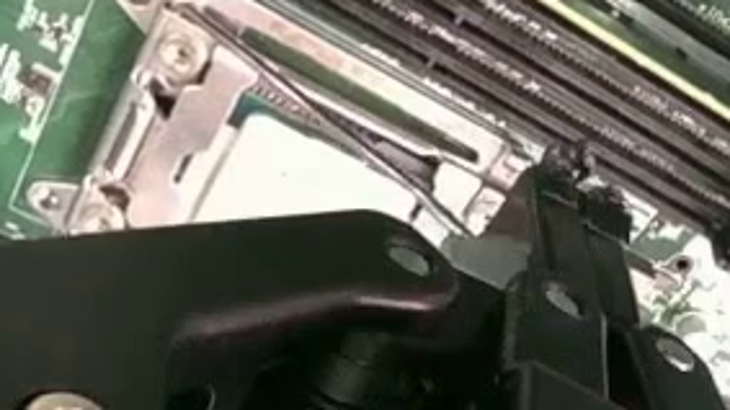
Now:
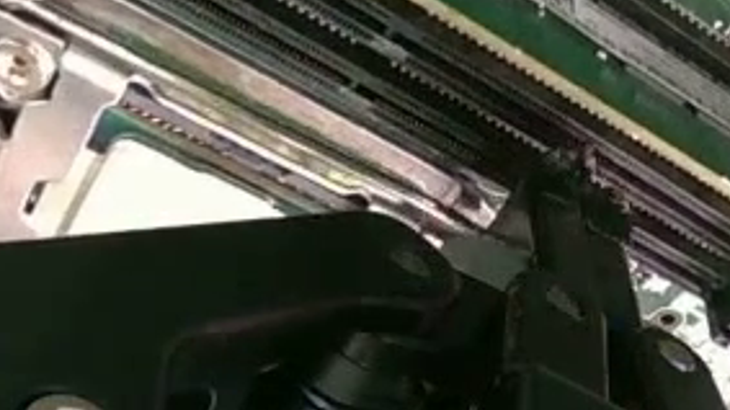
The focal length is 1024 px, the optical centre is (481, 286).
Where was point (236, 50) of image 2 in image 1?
[341, 42]
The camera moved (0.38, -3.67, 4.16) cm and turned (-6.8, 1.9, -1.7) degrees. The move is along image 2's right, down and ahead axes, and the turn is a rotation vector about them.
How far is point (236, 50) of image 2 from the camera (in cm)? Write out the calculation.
Same point in image 1: (341, 42)
Lens distortion: small
With the camera's turn undone = (341, 42) rotated by (6.8, -1.9, 1.7) degrees = (310, -97)
Disparity in y = -97 - 50 = -147 px
Pixels from centre = -97 - 286 = -383 px
Depth = (focal length * move down - pixels from centre * move ahead) / disparity = (1024 * (-3.67) - (-383) * 4.16) / (-147) = (-3758.08 - (-1593.28)) / (-147) = -2164.8 / (-147) = 14.7 cm
